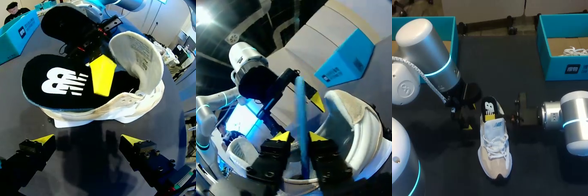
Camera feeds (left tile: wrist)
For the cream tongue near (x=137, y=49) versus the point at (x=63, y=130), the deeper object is the point at (x=63, y=130).
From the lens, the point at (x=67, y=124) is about 0.172 meters away.
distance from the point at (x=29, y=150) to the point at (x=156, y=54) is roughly 0.133 meters
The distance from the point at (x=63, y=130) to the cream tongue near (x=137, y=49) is 0.197 meters.
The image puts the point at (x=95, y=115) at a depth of 0.114 meters.
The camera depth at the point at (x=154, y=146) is 0.072 meters.
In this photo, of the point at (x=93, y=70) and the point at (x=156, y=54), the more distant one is the point at (x=93, y=70).
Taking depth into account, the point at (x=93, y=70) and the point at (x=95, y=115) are 0.055 meters apart.
